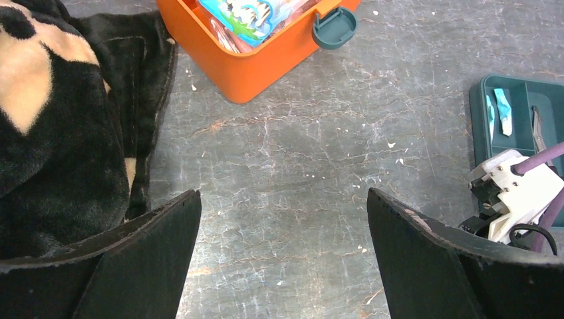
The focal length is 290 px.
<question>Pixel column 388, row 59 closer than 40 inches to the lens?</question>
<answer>Yes.</answer>
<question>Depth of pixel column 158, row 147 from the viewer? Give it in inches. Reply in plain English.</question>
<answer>The camera is 13.2 inches from pixel column 158, row 147.</answer>
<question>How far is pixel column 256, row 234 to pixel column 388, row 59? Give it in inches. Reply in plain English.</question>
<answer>Looks like 12.0 inches.</answer>
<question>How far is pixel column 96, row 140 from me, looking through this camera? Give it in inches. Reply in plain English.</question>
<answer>8.4 inches or so.</answer>
